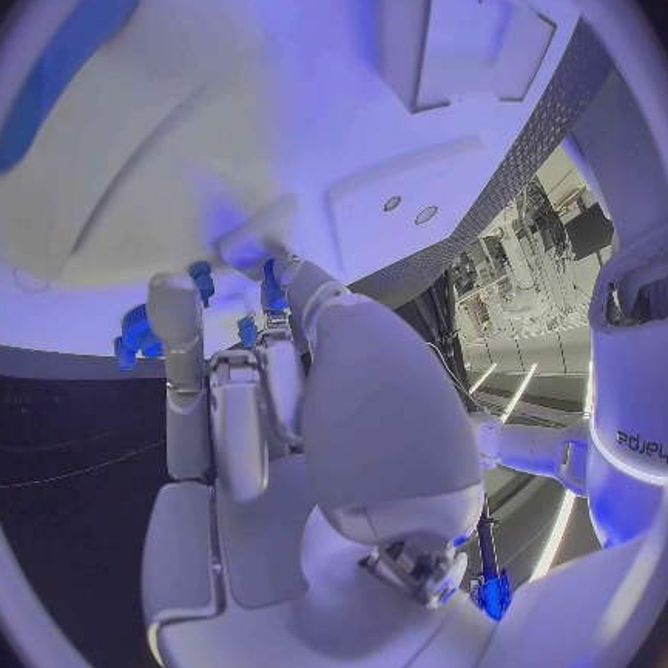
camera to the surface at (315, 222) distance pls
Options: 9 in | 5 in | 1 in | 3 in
5 in
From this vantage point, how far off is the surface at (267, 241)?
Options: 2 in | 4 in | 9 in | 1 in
4 in
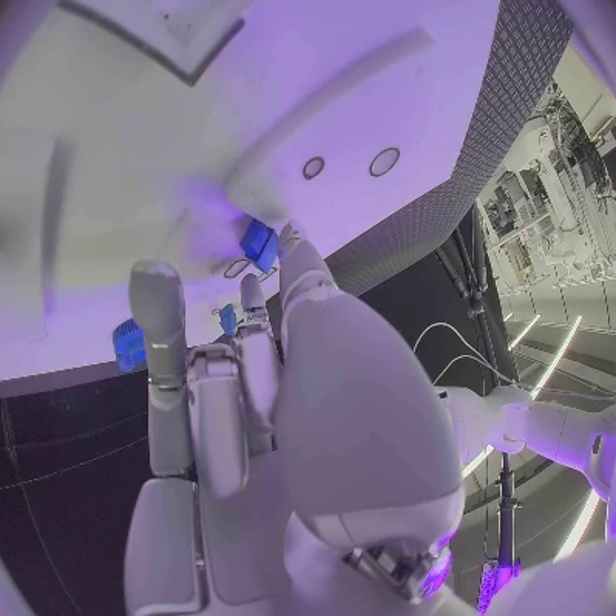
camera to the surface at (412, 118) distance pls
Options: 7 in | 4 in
4 in
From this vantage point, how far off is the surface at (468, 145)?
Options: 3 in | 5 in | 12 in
5 in
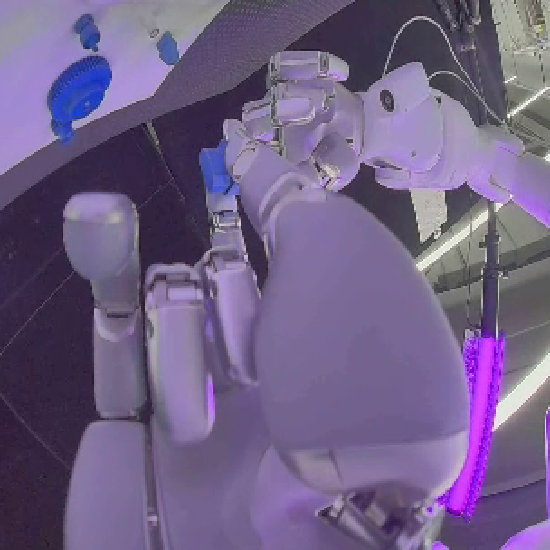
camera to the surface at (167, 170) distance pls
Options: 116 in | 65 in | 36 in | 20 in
36 in
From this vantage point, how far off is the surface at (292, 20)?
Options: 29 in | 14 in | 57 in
14 in
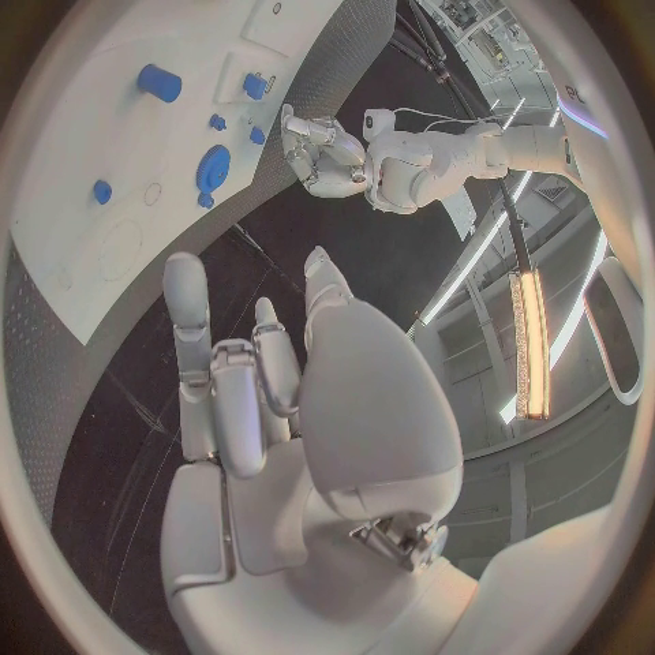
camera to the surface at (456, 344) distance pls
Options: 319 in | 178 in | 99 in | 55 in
99 in
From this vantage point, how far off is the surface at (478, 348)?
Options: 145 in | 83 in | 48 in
83 in
